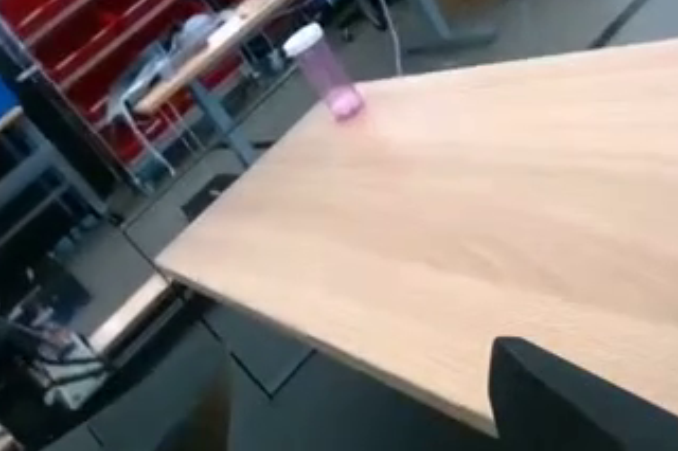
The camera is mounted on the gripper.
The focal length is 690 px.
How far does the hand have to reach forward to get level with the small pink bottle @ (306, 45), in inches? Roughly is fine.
It's 14 in.

